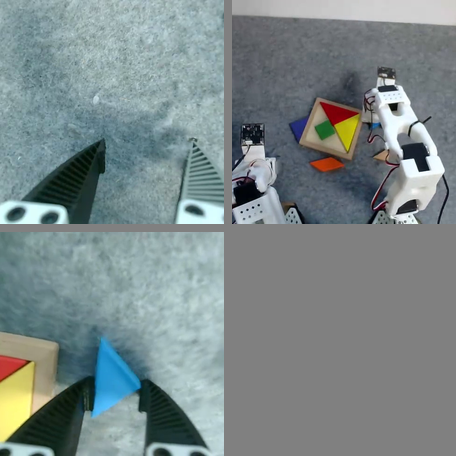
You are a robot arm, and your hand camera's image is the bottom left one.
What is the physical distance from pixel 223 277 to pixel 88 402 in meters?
0.089

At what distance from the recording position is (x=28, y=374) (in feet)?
0.355

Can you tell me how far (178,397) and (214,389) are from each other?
0.020 m

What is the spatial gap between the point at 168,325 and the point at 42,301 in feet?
0.210

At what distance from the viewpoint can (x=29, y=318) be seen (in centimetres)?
10.7

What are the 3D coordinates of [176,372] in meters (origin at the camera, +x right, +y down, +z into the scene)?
(0.035, 0.015, 0.116)

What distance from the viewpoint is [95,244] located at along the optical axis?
0.094 m

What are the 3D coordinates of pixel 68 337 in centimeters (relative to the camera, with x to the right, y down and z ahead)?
(-2.3, -0.3, 11.0)

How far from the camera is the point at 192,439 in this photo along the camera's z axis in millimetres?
80

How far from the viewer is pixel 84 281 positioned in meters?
0.100

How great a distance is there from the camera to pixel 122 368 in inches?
4.31

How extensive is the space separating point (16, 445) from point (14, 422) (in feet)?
0.175

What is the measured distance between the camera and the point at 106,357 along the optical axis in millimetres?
107

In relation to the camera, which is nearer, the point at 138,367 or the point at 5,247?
the point at 5,247

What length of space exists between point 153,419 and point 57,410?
42mm

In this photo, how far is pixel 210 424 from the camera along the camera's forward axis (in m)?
0.129

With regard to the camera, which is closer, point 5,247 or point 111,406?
point 5,247

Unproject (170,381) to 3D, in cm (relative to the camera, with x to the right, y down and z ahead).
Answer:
(3.3, 2.1, 11.8)

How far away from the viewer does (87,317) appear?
106 mm

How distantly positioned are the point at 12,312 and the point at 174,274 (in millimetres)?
81

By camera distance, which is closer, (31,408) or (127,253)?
(127,253)
